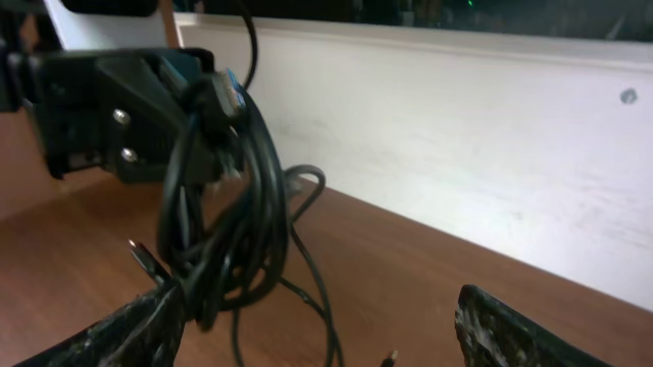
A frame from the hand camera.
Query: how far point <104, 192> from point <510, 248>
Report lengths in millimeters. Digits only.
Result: 974
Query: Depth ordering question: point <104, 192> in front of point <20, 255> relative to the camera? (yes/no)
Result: No.
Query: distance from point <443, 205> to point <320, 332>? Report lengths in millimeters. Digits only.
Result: 360
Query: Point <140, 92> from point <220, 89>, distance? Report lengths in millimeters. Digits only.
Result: 60
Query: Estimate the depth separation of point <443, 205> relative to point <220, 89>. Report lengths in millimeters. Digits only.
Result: 574
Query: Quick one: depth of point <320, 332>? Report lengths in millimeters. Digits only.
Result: 517
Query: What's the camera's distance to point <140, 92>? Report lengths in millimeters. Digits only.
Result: 151
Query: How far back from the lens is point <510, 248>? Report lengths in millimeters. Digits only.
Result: 642
